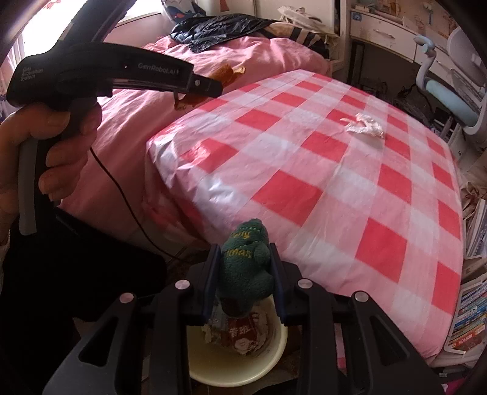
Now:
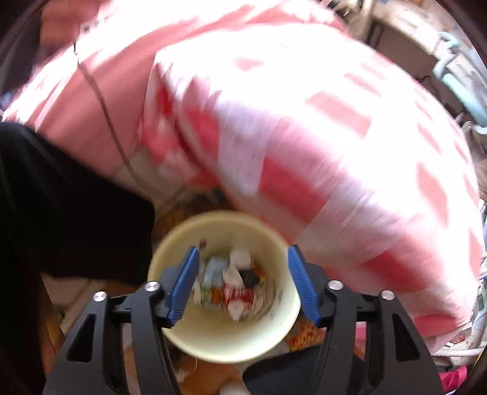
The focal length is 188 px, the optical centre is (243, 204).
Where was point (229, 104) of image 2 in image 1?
[202, 203]
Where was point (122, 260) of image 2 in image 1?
hidden
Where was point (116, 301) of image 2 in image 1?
on the gripper
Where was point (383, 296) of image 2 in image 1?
on the gripper
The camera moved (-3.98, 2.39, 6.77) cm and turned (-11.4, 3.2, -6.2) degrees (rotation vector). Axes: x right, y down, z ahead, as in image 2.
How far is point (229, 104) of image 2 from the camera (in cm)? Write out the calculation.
Match in image 1: (202, 203)
Lens distortion: too large to triangulate
Estimated depth ≈ 11.0 cm
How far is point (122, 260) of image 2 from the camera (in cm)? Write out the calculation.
Match in image 1: hidden, so can't triangulate
Estimated depth ≈ 26.6 cm
